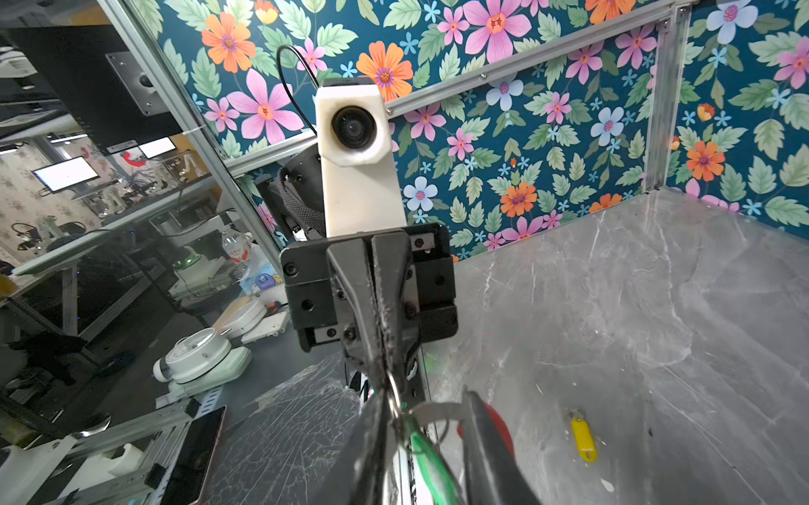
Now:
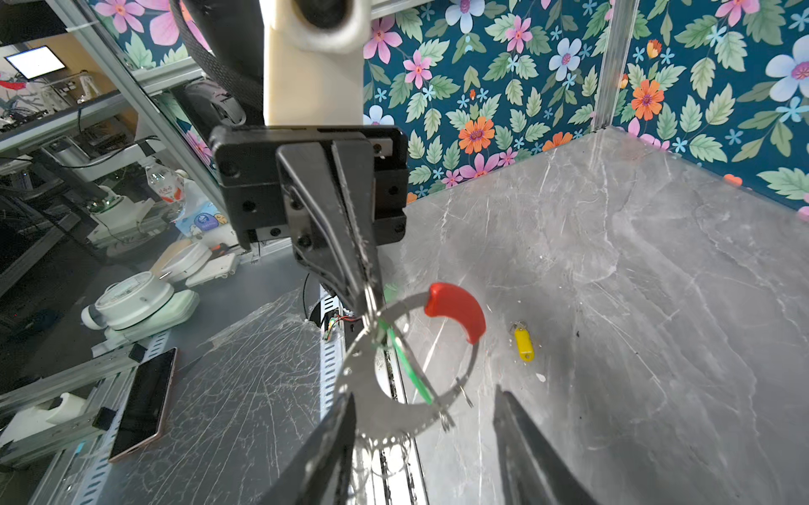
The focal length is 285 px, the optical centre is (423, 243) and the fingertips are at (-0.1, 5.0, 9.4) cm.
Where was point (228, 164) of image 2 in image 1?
[290, 265]
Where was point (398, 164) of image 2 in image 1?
[442, 254]
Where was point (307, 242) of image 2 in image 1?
[352, 335]
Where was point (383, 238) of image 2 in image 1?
[435, 331]
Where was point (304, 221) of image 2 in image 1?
[349, 313]
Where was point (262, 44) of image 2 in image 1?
[320, 171]
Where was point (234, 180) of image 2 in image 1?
[294, 279]
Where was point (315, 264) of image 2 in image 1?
[357, 355]
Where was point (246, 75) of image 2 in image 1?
[310, 194]
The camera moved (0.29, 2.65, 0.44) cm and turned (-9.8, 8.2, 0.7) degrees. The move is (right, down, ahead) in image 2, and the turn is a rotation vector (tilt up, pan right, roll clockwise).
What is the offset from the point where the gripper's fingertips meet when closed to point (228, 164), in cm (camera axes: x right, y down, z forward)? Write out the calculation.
Match in image 1: (290, 265)
Lens distortion: small, but non-square pixels can throw off triangulation
Depth by eye ≈ 13.0 cm
Right of the camera ≈ -9.0 cm
Down from the camera ≈ -3.4 cm
Offset = (right, down, depth) - fingertips = (-9.0, -3.4, 13.0) - (-0.1, 5.0, 9.4) = (-8.9, -8.4, 3.6) cm
Is that point where the fingertips would close? no
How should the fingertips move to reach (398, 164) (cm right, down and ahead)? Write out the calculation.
Match in image 1: (442, 254)
Lens distortion: small, but non-square pixels can throw off triangulation
Depth by eye ≈ 18.2 cm
Right of the camera ≈ -1.6 cm
Down from the camera ≈ -4.7 cm
Offset = (right, down, depth) - fingertips = (-1.6, -4.7, 18.2) - (-0.1, 5.0, 9.4) = (-1.5, -9.7, 8.8) cm
Is that point where the fingertips would close? no
